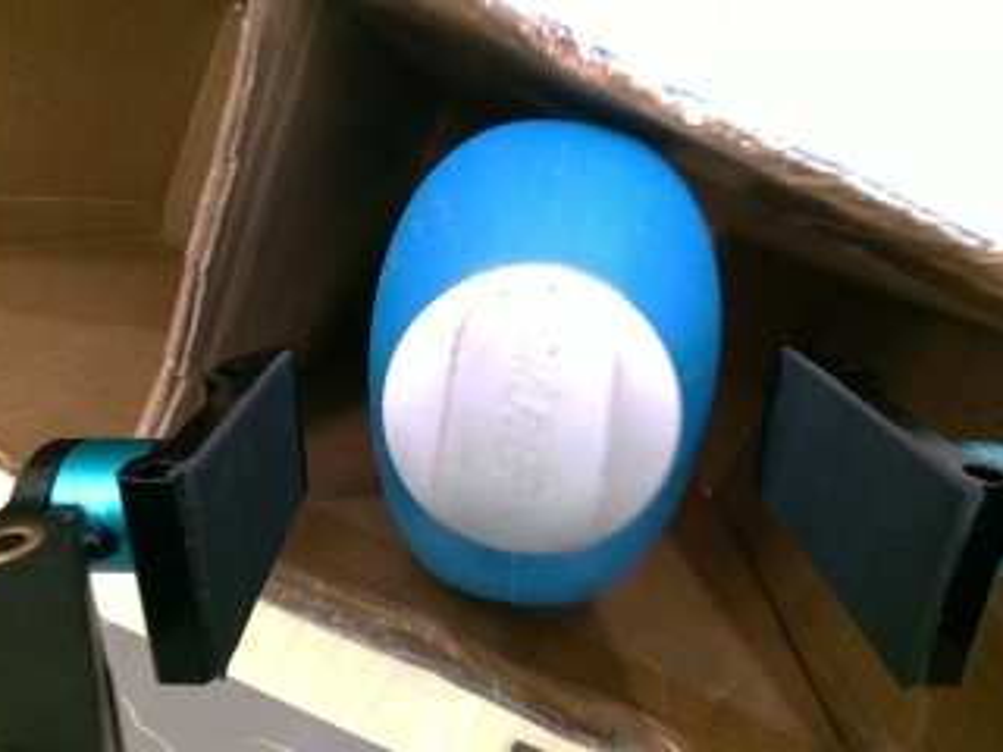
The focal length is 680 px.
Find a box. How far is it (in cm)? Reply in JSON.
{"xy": [114, 177], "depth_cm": 23.6}
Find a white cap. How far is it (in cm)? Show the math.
Position in the image: (531, 393)
Endpoints: (429, 513), (635, 307)
Apparent span = sqrt((635 - 429)^2 + (513 - 307)^2) = 291 px
Real span ≈ 4.3 cm
Depth = focal length * real span / apparent span = 680 * 4.3 / 291 = 10.0 cm
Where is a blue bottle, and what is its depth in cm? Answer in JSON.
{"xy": [550, 311], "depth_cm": 9.2}
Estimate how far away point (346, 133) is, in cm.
15.0
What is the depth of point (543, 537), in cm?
10.1
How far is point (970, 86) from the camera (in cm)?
22.4
